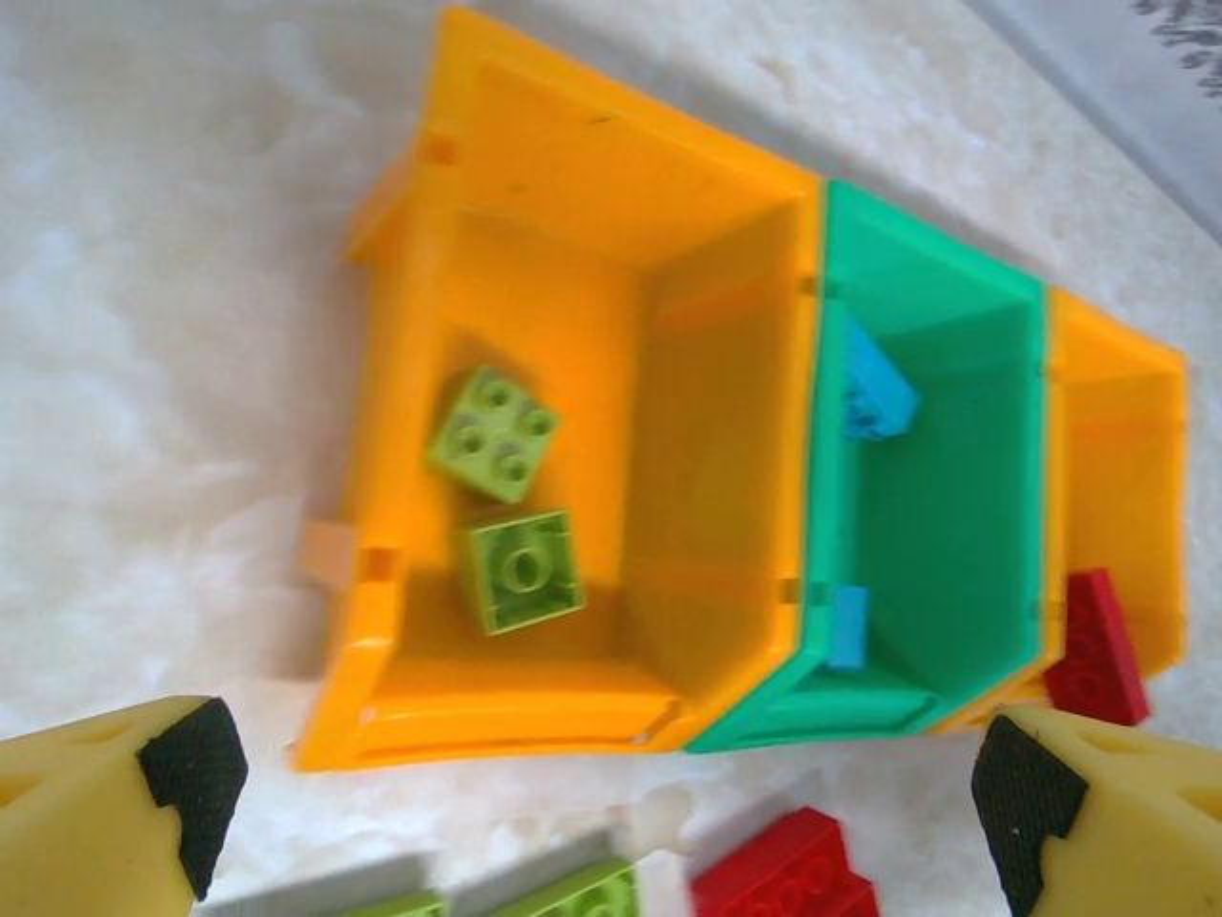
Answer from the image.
If this photo were printed on thin paper and viewed from the front, which side would the blue studded plastic brick at (846, 654) be on, left or right?

right

Sliding the blue studded plastic brick at (846, 654) toward the lime green lego at (493, 438)? Push it right or left, as the camera sees it?

left

If detections are sorted by top-left-origin y in descending order, which comes first, the lime green lego at (493, 438) or the blue studded plastic brick at (846, 654)?

the blue studded plastic brick

